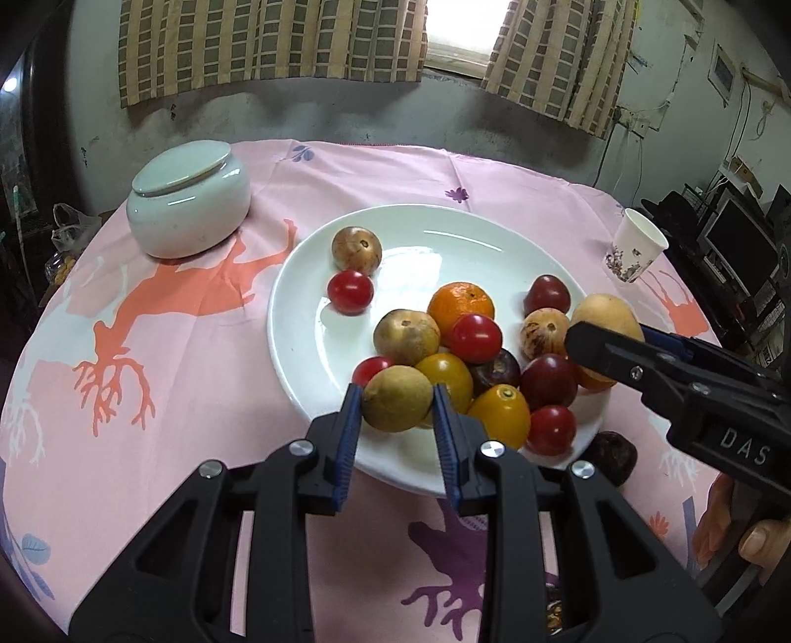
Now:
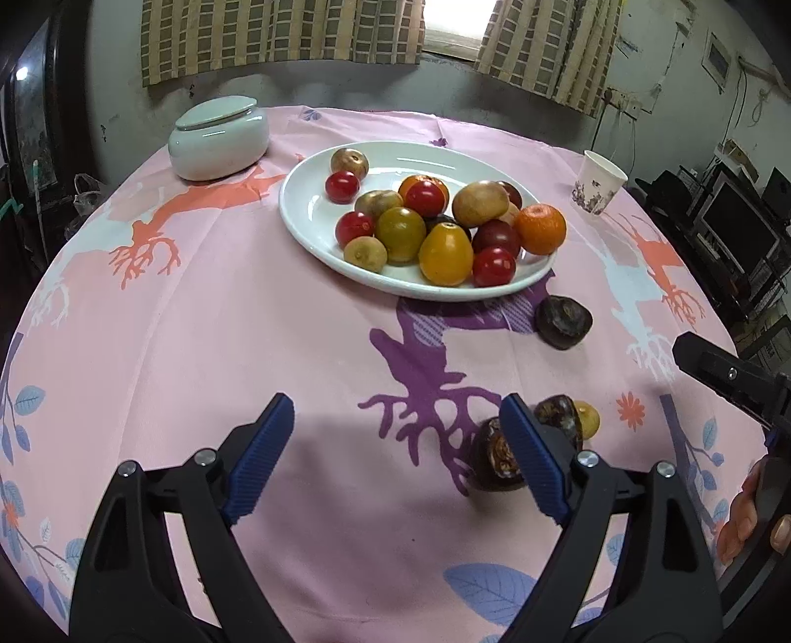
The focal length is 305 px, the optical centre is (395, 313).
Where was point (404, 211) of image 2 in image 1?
[446, 361]
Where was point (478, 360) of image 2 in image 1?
hidden
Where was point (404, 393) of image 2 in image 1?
[448, 582]
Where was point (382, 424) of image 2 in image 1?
[427, 615]
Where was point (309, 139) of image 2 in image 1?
[300, 193]
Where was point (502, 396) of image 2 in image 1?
hidden
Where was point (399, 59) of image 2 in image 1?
[399, 77]
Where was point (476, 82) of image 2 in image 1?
[482, 101]
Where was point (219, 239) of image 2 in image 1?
[197, 374]
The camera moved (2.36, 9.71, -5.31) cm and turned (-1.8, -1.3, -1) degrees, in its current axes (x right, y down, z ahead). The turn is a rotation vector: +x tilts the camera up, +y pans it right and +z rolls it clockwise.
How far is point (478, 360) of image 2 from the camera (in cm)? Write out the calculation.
Match in image 1: hidden, so can't triangulate
Depth ~ 18.9 cm
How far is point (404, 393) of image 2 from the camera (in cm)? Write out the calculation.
Match in image 1: (448, 582)
Lens distortion: too large to triangulate
Depth ~ 17.1 cm
